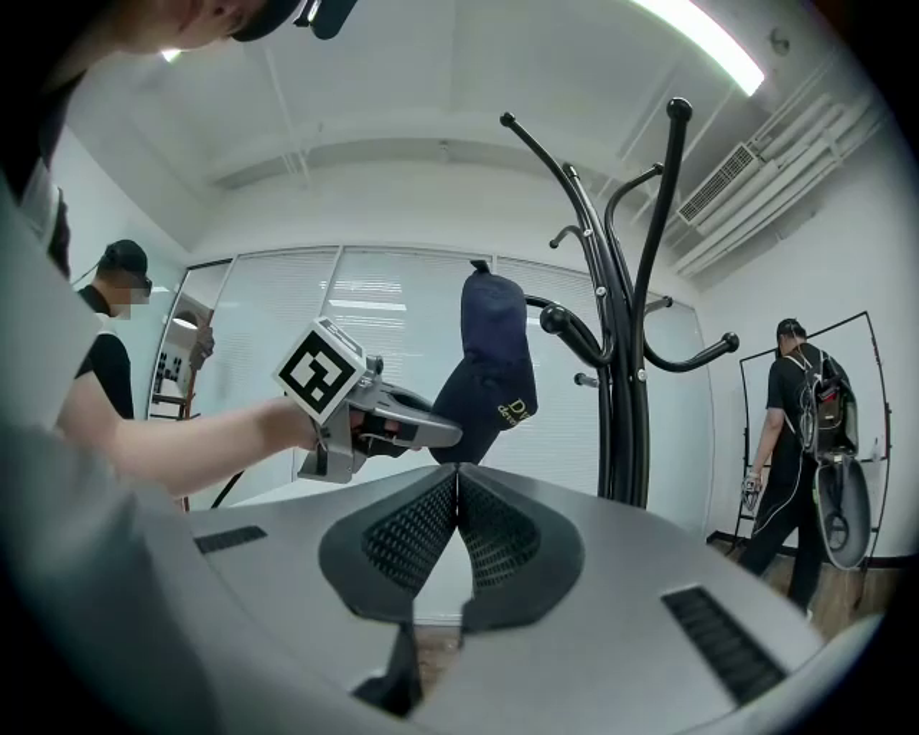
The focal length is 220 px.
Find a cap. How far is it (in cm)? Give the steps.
Position in the image: (490, 394)
Opposite edges: (456, 366), (534, 386)
Apparent size = √((534 - 456)² + (386 - 366)²) = 81 px
True size ≈ 8.4 cm
Distance = focal length · true size / apparent size = 220 · 8.4 / 81 = 22.8 cm
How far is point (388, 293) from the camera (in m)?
1.268
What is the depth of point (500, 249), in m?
1.414
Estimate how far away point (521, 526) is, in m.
0.060
